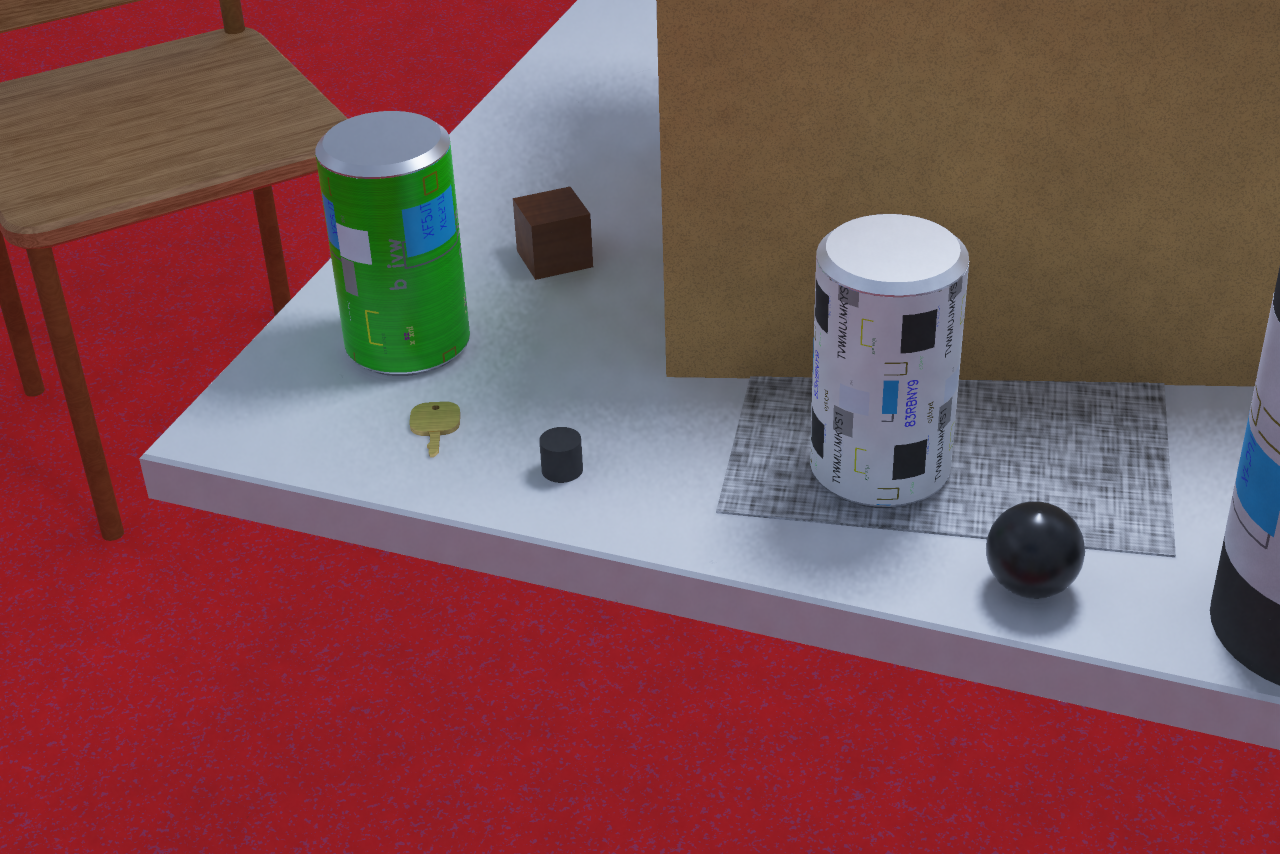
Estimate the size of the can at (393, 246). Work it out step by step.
Real size ≈ 13.3 cm
Edge pixels: (379, 112), (408, 375)
Apparent size = √((408 − 379)² + (375 − 112)²) = 265 px
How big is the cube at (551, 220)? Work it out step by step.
Real size ≈ 4.7 cm
Edge pixels: (545, 191), (562, 273)
Apparent size = √((562 − 545)² + (273 − 191)²) = 84 px
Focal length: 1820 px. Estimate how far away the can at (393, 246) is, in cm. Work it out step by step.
Distance from the camera = focal length × real size / apparent size = 1820 × 13.3 / 265 = 91.3 cm
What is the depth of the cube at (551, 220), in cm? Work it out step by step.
Distance from the camera = focal length × real size / apparent size = 1820 × 4.7 / 84 = 101.8 cm
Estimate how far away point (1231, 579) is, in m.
0.746
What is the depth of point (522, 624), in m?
2.186
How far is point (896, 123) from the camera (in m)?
0.841
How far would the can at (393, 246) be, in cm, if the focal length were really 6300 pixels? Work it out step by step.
Distance from the camera = focal length × real size / apparent size = 6300 × 13.3 / 265 = 316.2 cm
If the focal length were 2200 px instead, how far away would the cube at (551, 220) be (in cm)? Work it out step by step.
Distance from the camera = focal length × real size / apparent size = 2200 × 4.7 / 84 = 123.1 cm
